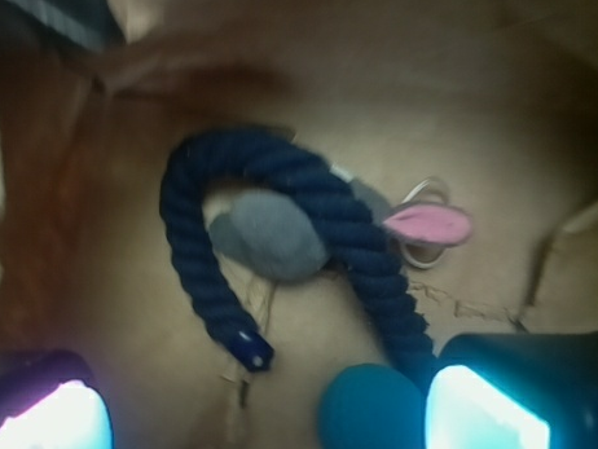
Which is farther from the spot the photo was taken from, the spot at pixel (x=580, y=62) or the spot at pixel (x=523, y=141)?
Answer: the spot at pixel (x=523, y=141)
Tell me how far it is between the spot at pixel (x=409, y=189) and the spot at pixel (x=523, y=141).
Answer: 49 mm
What's the z-distance of the spot at pixel (x=184, y=412) from the camera?
Answer: 171 mm
what is distance of the spot at pixel (x=18, y=309) to the camera
Answer: 162 mm
Determine the distance from the spot at pixel (x=184, y=412) to the spot at pixel (x=80, y=285).
Answer: 71 mm
